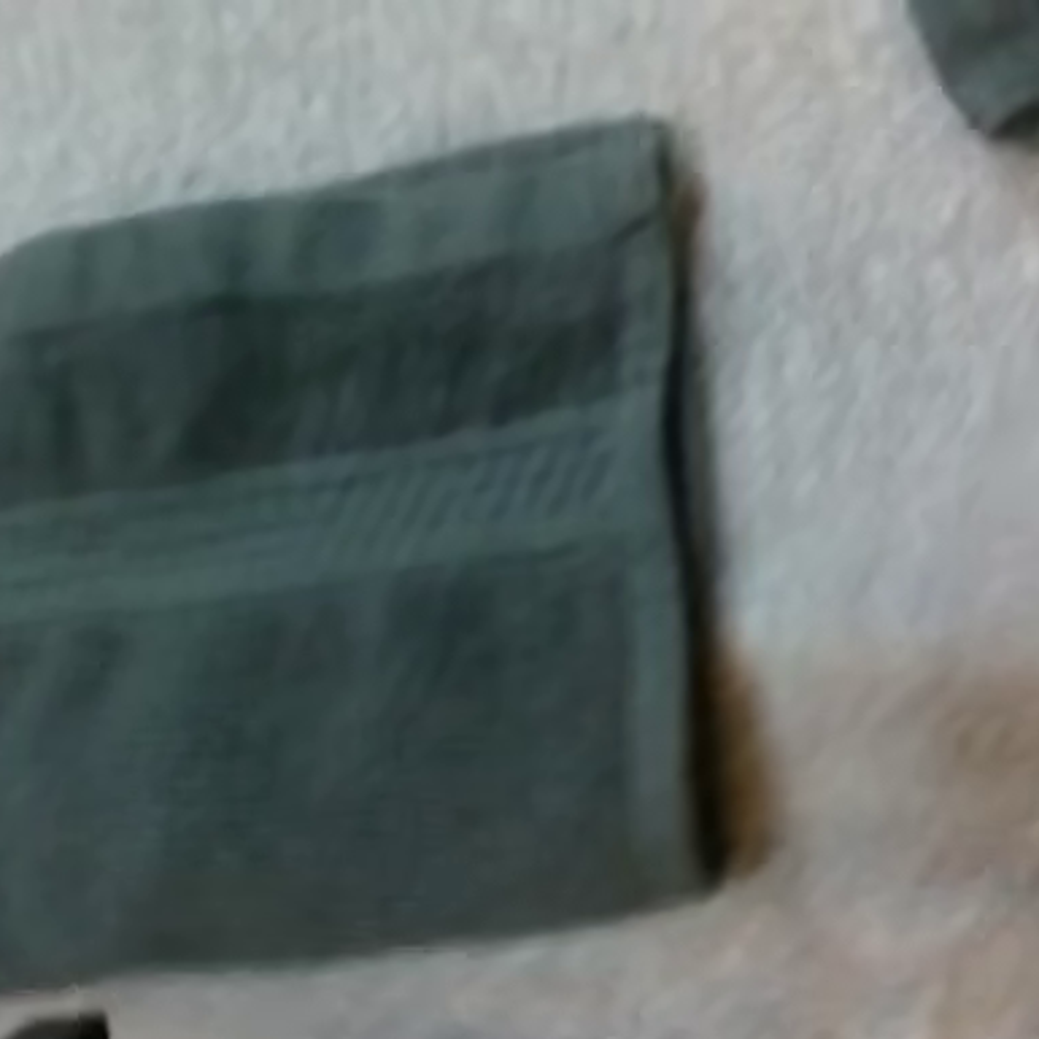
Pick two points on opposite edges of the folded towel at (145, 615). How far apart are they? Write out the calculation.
Actual size ≈ 14.6 cm
Opposite edges: (102, 227), (185, 965)
Size in the image = √((185 - 102)² + (965 - 227)²) = 743 px
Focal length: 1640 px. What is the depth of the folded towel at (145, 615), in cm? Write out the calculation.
Depth = focal length · actual size / size in the image = 1640 · 14.6 / 743 = 32.2 cm
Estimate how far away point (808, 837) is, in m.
0.268
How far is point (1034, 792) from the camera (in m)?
0.255
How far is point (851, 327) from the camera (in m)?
0.270
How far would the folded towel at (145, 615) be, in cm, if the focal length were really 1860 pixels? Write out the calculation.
Depth = focal length · actual size / size in the image = 1860 · 14.6 / 743 = 36.5 cm
